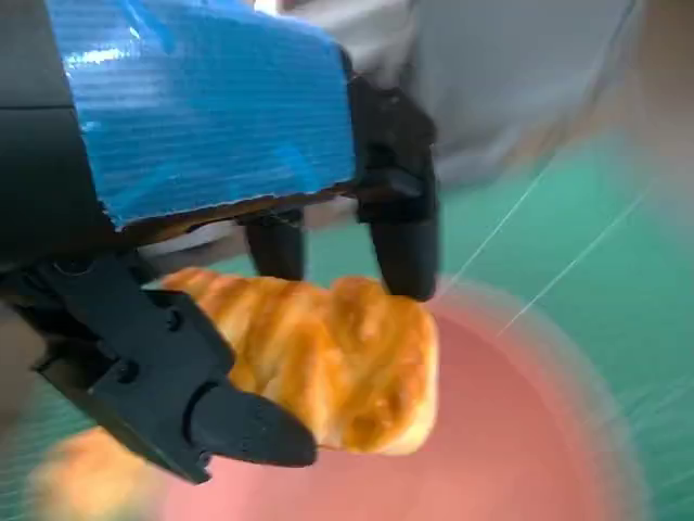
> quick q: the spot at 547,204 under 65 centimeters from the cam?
yes
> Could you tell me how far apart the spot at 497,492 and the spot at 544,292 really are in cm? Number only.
17.0
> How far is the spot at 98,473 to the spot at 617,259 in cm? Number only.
41.2
